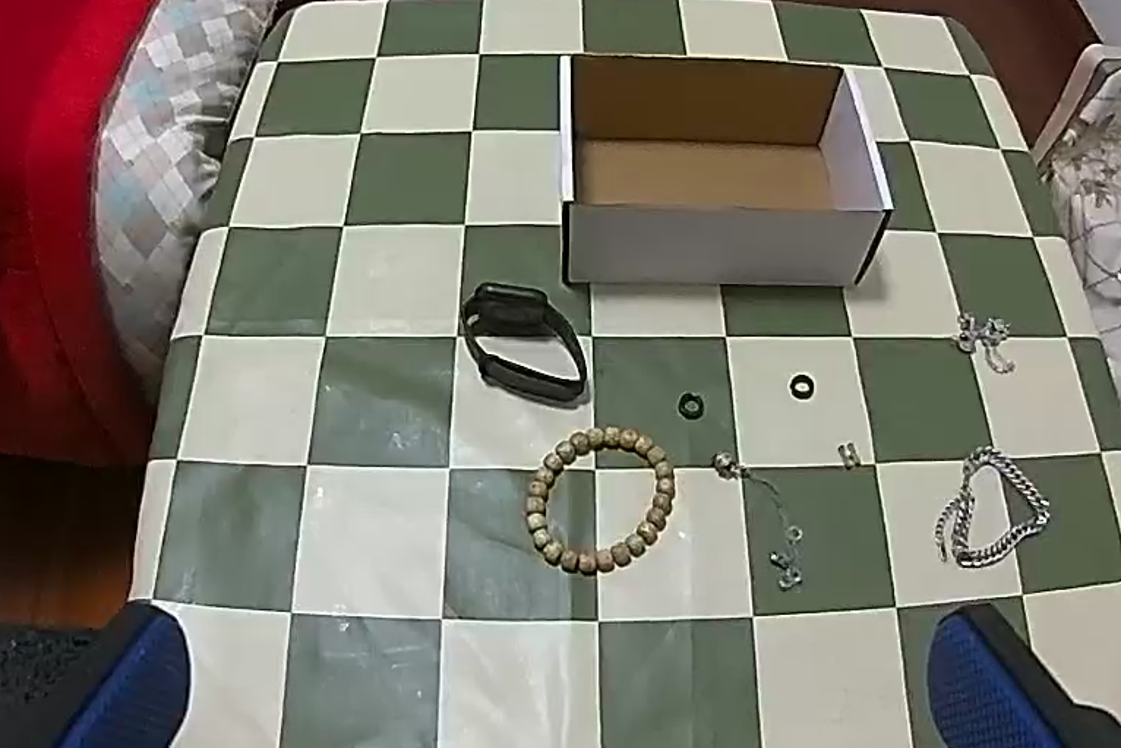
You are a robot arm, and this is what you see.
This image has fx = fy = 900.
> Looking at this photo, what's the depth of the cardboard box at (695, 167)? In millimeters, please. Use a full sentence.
The camera sees the cardboard box at (695, 167) at a depth of 566 mm.
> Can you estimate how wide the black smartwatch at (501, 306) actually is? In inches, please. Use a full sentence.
The true width of the black smartwatch at (501, 306) is 2.7 in.
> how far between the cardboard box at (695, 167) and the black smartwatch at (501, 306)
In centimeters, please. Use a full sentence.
The actual distance between the cardboard box at (695, 167) and the black smartwatch at (501, 306) is close to 17.1 cm.
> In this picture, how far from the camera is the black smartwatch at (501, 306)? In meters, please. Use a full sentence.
From the viewpoint of this photo, the black smartwatch at (501, 306) is 0.488 m away.
